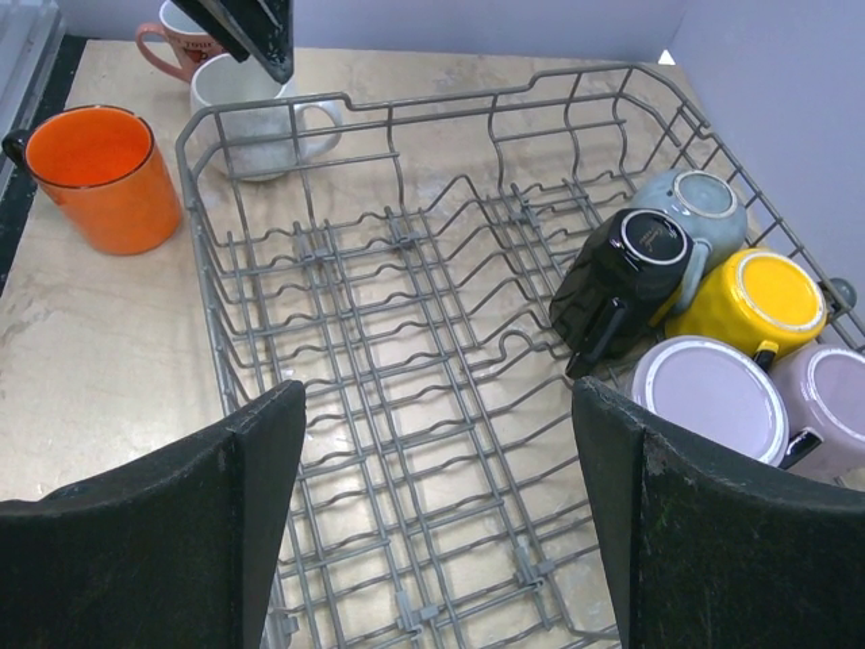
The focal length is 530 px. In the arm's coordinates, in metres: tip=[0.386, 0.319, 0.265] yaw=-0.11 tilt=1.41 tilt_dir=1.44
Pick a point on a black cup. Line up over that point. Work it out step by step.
Black cup: pixel (616, 290)
Spot straight below the gripper: (397, 531)
Error right in the image: about 0.142 m
Error up in the image: about 0.146 m
Image right, in the arm's axes = (cos(yaw), sin(yaw)) = (cos(-0.11), sin(-0.11)) = (0.994, -0.110)
Image up, in the arm's axes = (-sin(yaw), cos(yaw)) = (0.110, 0.994)
Move = error right * image right + error up * image up = 0.142 * (0.994, -0.110) + 0.146 * (0.110, 0.994) = (0.157, 0.130) m
Goal = tip + move = (0.386, 0.319) + (0.157, 0.130) = (0.543, 0.449) m
Length of the move = sqrt(0.157^2 + 0.130^2) = 0.204 m
Lined up before the move (within 0.02 m)? 0.204 >= 0.02, so no
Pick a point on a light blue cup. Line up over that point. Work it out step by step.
Light blue cup: pixel (695, 199)
Spot straight below the gripper: (397, 531)
Error right in the image: about 0.224 m
Error up in the image: about 0.240 m
Image right, in the arm's axes = (cos(yaw), sin(yaw)) = (cos(-0.11), sin(-0.11)) = (0.994, -0.110)
Image up, in the arm's axes = (-sin(yaw), cos(yaw)) = (0.110, 0.994)
Move = error right * image right + error up * image up = 0.224 * (0.994, -0.110) + 0.240 * (0.110, 0.994) = (0.249, 0.214) m
Goal = tip + move = (0.386, 0.319) + (0.249, 0.214) = (0.635, 0.533) m
Length of the move = sqrt(0.249^2 + 0.214^2) = 0.328 m
Lined up before the move (within 0.02 m)? 0.328 >= 0.02, so no
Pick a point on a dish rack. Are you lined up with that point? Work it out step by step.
Dish rack: pixel (385, 276)
Spot straight below the gripper: (397, 531)
Error right in the image: about -0.018 m
Error up in the image: about 0.210 m
Image right, in the arm's axes = (cos(yaw), sin(yaw)) = (cos(-0.11), sin(-0.11)) = (0.994, -0.110)
Image up, in the arm's axes = (-sin(yaw), cos(yaw)) = (0.110, 0.994)
Move = error right * image right + error up * image up = -0.018 * (0.994, -0.110) + 0.210 * (0.110, 0.994) = (0.005, 0.211) m
Goal = tip + move = (0.386, 0.319) + (0.005, 0.211) = (0.391, 0.530) m
Length of the move = sqrt(0.005^2 + 0.211^2) = 0.211 m
Lined up (within 0.02 m)? 0.211 >= 0.02, so no
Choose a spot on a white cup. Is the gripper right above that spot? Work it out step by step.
White cup: pixel (223, 81)
Spot straight below the gripper: (397, 531)
Error right in the image: about -0.171 m
Error up in the image: about 0.360 m
Image right, in the arm's axes = (cos(yaw), sin(yaw)) = (cos(-0.11), sin(-0.11)) = (0.994, -0.110)
Image up, in the arm's axes = (-sin(yaw), cos(yaw)) = (0.110, 0.994)
Move = error right * image right + error up * image up = -0.171 * (0.994, -0.110) + 0.360 * (0.110, 0.994) = (-0.130, 0.377) m
Goal = tip + move = (0.386, 0.319) + (-0.130, 0.377) = (0.256, 0.696) m
Length of the move = sqrt((-0.130)^2 + 0.377^2) = 0.399 m
Lined up (within 0.02 m)? 0.399 >= 0.02, so no
